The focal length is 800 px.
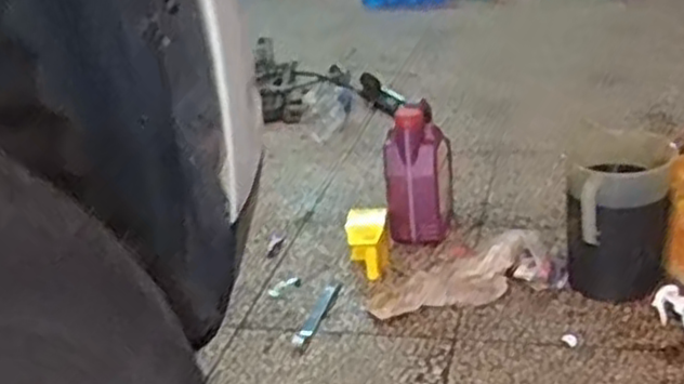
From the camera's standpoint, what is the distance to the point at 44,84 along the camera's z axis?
53.4 centimetres

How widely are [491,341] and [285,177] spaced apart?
732 mm

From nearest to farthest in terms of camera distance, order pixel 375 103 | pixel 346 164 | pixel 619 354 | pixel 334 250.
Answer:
pixel 619 354 < pixel 334 250 < pixel 346 164 < pixel 375 103

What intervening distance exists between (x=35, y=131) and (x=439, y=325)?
35.47 inches

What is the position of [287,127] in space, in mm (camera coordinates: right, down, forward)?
(-140, -168, 2092)

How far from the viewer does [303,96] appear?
2.272 meters

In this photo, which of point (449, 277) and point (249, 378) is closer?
point (249, 378)

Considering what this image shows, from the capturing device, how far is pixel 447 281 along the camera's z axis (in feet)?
4.659

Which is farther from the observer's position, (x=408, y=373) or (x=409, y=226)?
(x=409, y=226)

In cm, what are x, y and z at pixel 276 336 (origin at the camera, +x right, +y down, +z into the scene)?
(-11.0, 24.5, 135.6)

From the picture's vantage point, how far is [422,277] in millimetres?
1431

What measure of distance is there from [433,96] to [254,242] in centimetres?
99.2

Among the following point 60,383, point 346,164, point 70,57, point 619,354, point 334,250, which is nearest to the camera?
point 60,383

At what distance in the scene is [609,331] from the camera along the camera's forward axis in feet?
4.188

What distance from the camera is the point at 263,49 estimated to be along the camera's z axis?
251.8cm

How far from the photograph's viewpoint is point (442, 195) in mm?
1513

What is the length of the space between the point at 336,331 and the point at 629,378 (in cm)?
48.4

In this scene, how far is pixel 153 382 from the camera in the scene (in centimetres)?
38.7

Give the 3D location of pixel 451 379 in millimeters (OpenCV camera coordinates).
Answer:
(168, 288, 1207)

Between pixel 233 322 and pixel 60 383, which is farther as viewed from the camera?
pixel 233 322

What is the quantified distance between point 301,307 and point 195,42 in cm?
101.4

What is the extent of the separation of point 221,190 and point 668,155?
1.006 meters

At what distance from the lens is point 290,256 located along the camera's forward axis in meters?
1.578
